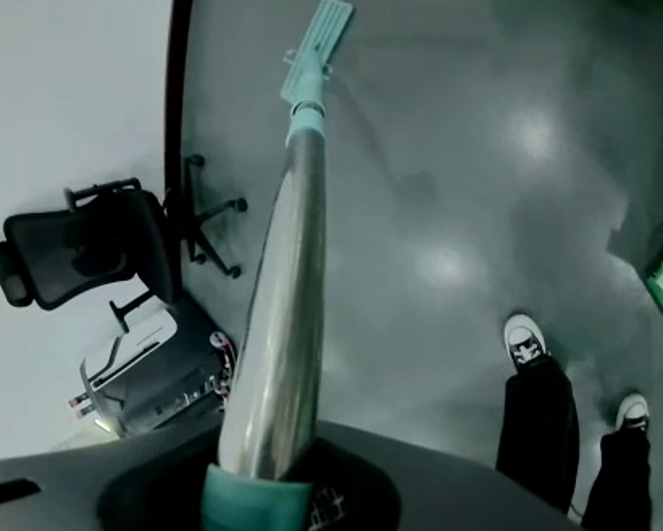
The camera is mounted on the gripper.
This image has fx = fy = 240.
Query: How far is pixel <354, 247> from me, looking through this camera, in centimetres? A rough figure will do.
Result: 85 centimetres
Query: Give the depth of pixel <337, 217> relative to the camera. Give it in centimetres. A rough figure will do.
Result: 84 centimetres
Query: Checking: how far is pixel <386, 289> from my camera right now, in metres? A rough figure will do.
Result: 0.84 metres
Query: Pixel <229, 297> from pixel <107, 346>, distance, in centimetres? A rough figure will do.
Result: 104 centimetres
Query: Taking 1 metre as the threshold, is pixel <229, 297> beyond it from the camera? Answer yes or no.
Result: Yes
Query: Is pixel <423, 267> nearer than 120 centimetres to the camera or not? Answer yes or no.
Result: Yes
